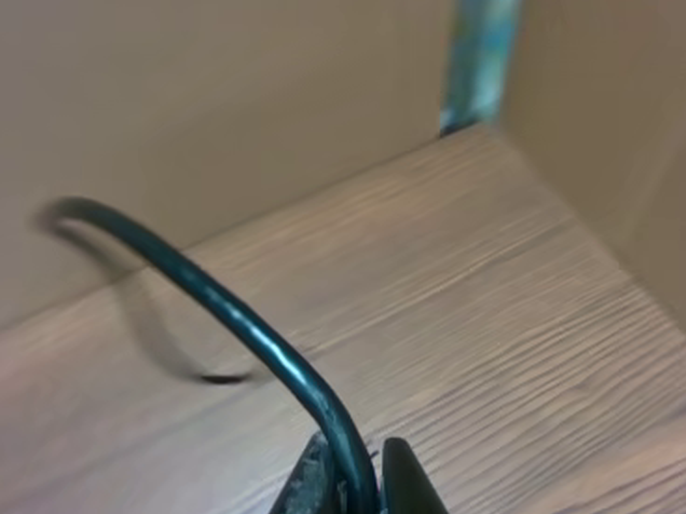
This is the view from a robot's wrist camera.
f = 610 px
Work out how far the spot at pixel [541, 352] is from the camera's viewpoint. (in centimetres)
Along the camera's viewing axis, the spot at pixel [541, 352] is 54.9cm out.
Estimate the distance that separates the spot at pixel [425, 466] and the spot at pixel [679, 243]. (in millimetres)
The Euclidean distance from the spot at pixel [425, 466] to the spot at pixel [679, 243] measures 292mm.
